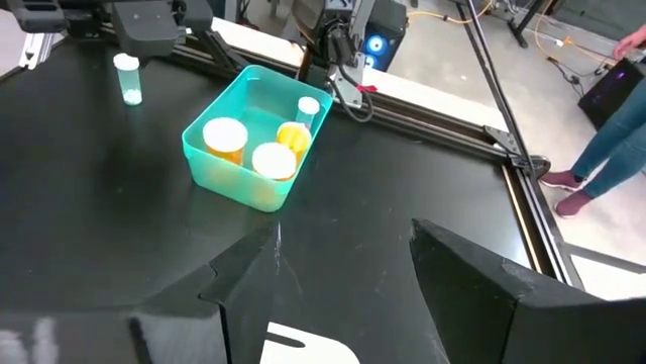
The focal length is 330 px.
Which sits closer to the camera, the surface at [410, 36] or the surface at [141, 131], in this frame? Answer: the surface at [141, 131]
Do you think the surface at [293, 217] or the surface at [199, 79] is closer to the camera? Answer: the surface at [293, 217]
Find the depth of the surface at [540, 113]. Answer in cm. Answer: about 261.5 centimeters
